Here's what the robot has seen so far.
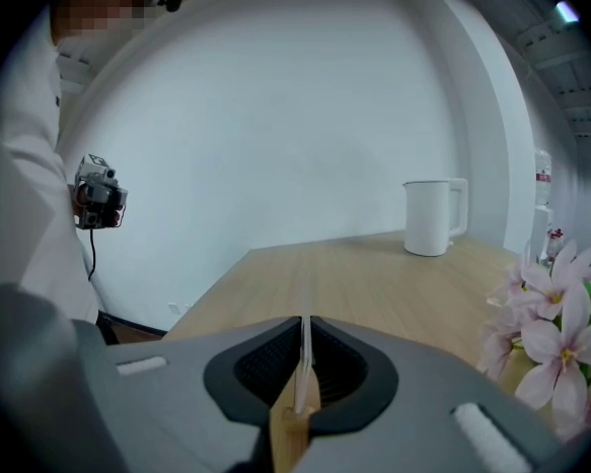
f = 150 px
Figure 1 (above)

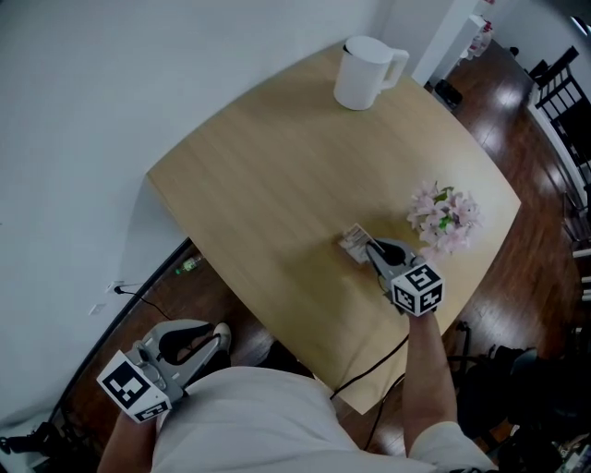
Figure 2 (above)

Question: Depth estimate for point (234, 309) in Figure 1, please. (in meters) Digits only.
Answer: 0.309

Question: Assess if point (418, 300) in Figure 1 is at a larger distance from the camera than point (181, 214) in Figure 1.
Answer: nope

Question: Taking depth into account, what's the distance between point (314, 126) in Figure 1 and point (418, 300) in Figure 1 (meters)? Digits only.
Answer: 0.715

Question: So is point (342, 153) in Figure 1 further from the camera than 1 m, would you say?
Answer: nope

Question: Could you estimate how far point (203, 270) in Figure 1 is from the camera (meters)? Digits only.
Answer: 0.804

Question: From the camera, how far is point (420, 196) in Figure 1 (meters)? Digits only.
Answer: 0.351

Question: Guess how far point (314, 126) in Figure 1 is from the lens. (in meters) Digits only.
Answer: 0.585

